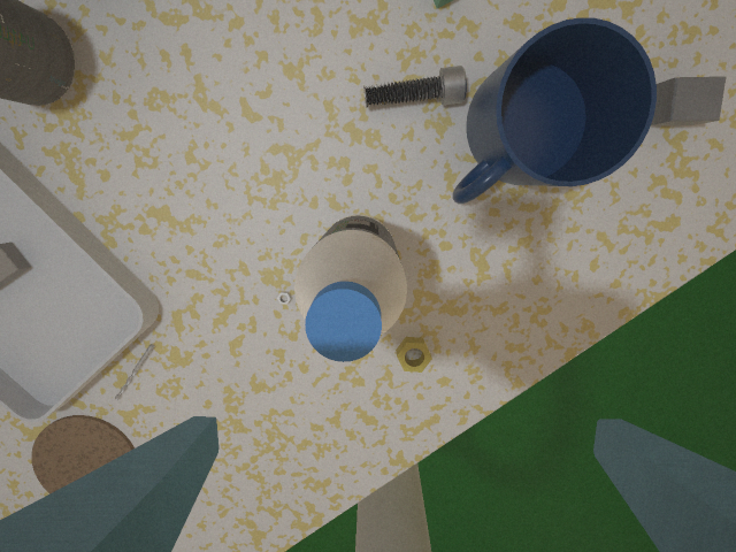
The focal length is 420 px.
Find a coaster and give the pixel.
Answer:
[75, 450]

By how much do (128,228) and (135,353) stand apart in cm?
10.9

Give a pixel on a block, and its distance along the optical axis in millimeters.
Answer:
(689, 100), 291 millimeters

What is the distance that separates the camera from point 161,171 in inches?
13.11

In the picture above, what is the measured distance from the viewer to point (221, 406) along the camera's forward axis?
14.84 inches

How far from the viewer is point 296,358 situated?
1.201 feet

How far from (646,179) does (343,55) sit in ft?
0.826

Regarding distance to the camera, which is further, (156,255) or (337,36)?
(156,255)

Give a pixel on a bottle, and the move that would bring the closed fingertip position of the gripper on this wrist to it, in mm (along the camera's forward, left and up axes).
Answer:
(351, 305), offset (42, 17, 34)

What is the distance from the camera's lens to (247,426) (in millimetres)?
381

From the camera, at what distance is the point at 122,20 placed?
310 millimetres

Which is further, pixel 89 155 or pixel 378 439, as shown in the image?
pixel 378 439

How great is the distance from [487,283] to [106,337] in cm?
32.4

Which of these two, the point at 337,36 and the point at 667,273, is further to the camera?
the point at 667,273

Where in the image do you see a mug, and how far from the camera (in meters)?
(560,109), 0.316 meters

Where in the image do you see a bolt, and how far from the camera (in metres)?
(422, 89), 0.301 metres

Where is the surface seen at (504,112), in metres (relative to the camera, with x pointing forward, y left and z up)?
(0.317, -0.102, 0.122)

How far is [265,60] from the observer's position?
1.031 feet

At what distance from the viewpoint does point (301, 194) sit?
33.6cm

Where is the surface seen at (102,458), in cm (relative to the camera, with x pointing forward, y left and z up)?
(38.5, 24.1, -16.6)

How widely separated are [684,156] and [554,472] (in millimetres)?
1114

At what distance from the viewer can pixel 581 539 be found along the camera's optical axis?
1.240 meters

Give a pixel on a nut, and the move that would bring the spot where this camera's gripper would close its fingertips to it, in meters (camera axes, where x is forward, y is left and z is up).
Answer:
[418, 362], offset (0.236, -0.031, -0.028)
